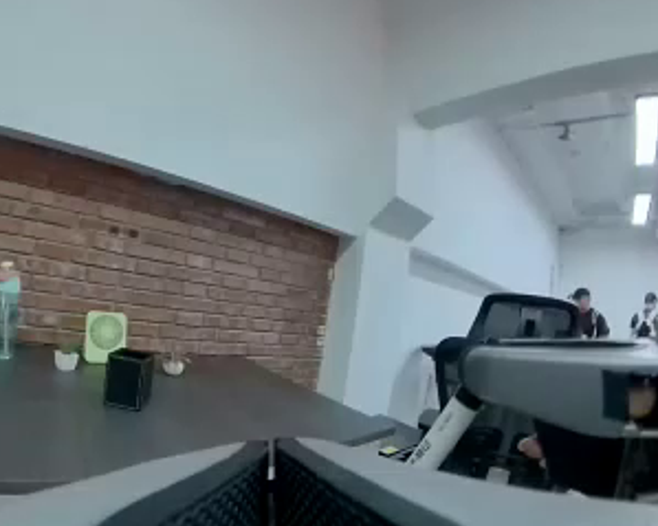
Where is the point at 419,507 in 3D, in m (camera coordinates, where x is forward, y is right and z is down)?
(0.068, 0.023, 0.057)

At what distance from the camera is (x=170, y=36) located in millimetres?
1057

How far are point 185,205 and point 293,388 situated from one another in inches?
32.57

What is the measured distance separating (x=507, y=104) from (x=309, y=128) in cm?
108.3

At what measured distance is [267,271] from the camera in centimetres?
152.3

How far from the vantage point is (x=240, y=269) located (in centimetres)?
142.9

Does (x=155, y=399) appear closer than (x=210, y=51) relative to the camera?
Yes

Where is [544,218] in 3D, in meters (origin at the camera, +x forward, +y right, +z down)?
(4.788, 3.341, -0.692)

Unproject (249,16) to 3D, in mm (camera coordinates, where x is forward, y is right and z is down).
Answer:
(1303, -329, -1138)

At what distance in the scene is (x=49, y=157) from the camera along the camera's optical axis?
88.5 cm

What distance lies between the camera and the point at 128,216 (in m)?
1.092

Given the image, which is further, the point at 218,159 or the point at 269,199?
the point at 269,199

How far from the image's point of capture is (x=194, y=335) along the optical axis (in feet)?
4.162

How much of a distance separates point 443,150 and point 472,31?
37.62 inches

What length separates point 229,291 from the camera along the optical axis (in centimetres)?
138.9

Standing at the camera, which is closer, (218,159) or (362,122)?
(218,159)

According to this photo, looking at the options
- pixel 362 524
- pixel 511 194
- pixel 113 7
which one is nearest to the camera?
pixel 362 524

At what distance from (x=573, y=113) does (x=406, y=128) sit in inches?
95.00

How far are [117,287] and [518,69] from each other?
2050 millimetres

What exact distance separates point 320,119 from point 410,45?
917 millimetres

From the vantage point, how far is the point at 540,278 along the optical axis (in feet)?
14.839

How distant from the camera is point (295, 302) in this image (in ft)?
5.389

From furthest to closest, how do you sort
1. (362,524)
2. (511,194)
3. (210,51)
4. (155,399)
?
(511,194) → (210,51) → (155,399) → (362,524)
